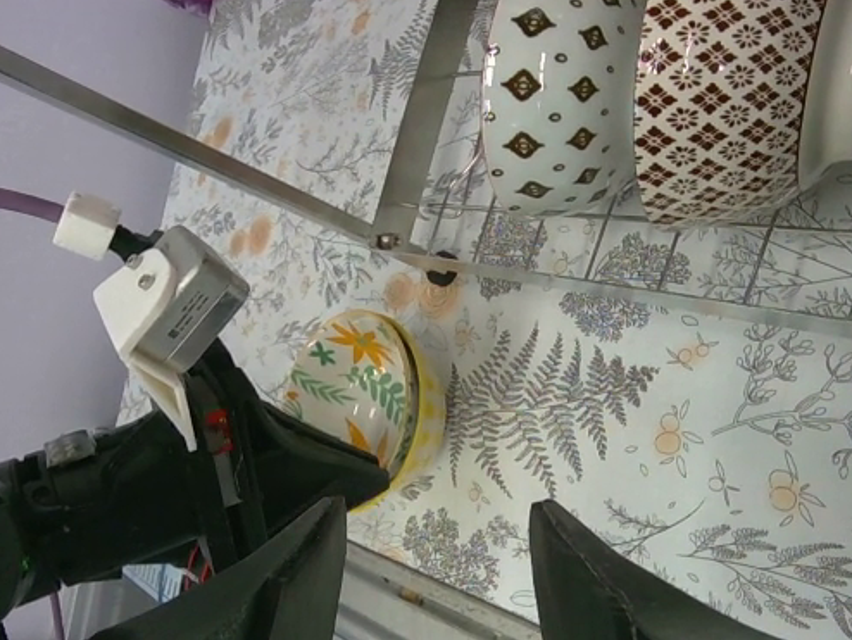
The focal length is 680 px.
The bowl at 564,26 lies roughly 18cm from the fingertips.
